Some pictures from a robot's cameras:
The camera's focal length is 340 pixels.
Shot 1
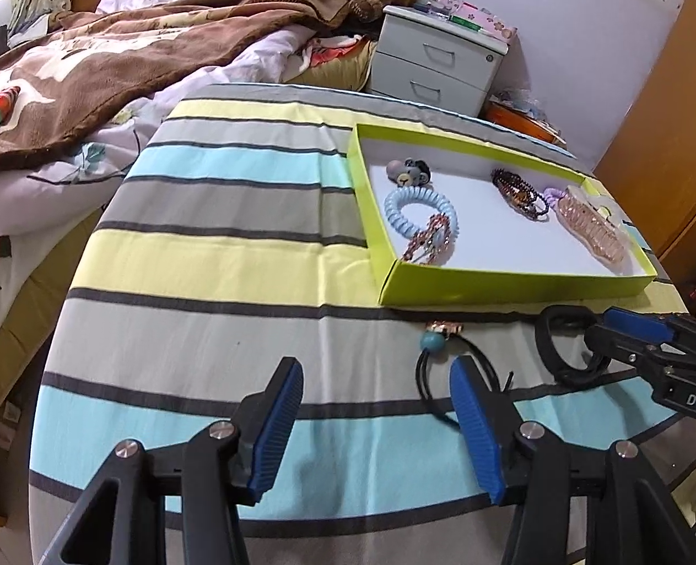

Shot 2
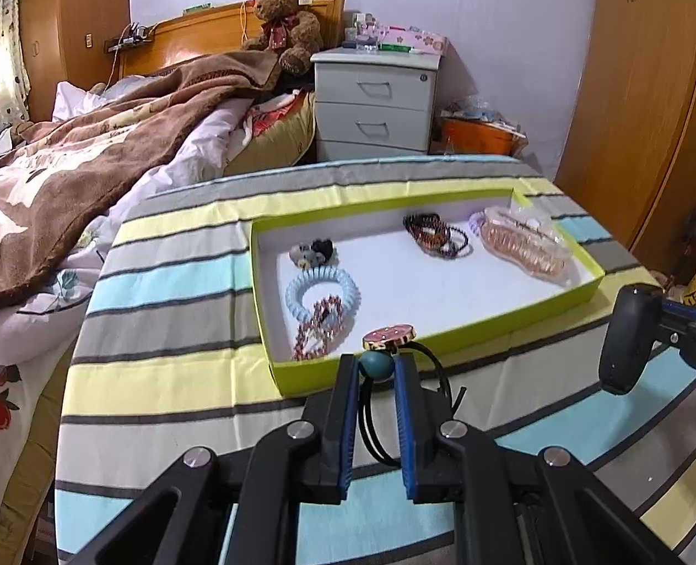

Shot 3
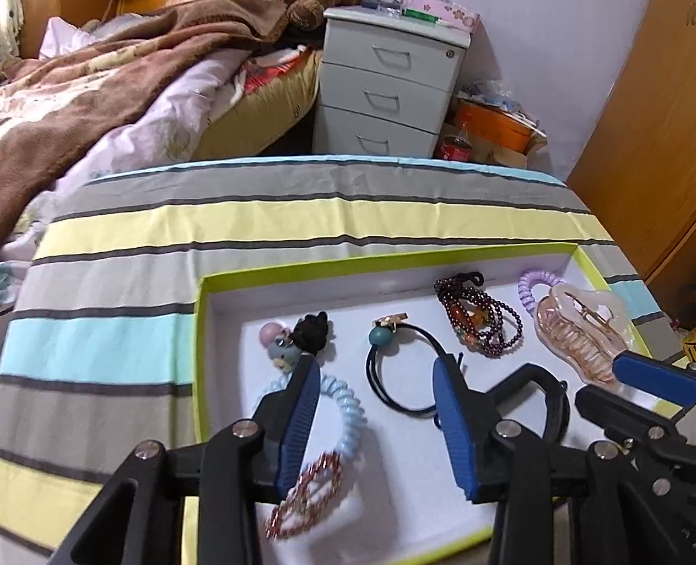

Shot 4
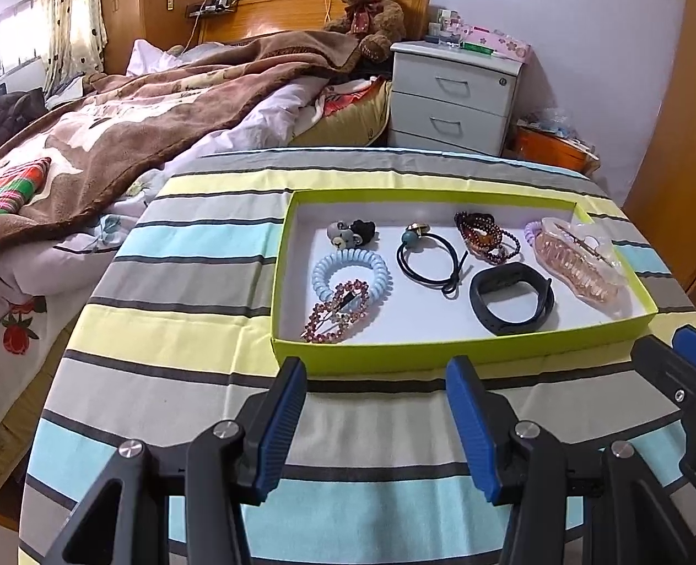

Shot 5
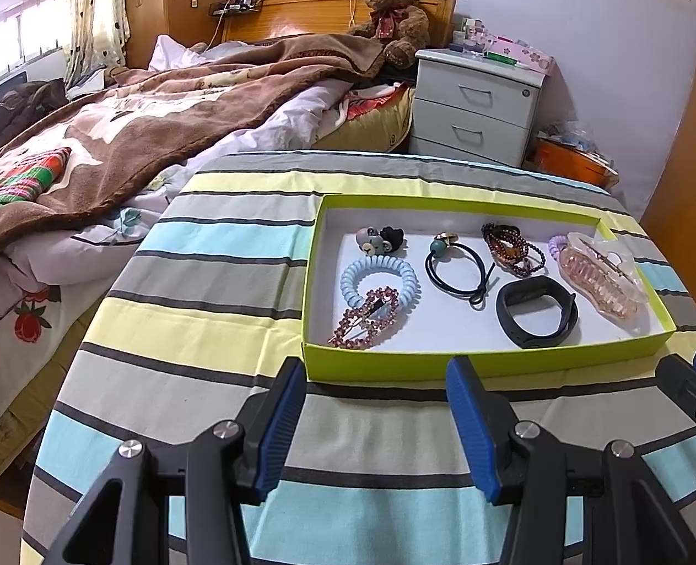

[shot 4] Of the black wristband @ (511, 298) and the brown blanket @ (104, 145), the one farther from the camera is the brown blanket.
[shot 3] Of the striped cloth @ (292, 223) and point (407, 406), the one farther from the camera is the striped cloth @ (292, 223).
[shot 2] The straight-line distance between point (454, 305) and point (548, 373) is four inches.
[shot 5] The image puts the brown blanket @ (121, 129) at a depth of twenty-four inches.
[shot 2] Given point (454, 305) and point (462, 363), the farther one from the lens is point (454, 305).
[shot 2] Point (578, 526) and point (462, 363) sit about seven inches from each other.
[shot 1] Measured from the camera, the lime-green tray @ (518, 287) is seven inches away.
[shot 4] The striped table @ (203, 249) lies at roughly ten inches from the camera.
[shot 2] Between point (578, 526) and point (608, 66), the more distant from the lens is point (608, 66).
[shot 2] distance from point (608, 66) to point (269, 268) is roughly forty-nine inches
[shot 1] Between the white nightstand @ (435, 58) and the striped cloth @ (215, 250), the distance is thirty-nine inches.
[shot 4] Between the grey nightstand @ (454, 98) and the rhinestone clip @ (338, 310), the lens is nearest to the rhinestone clip.
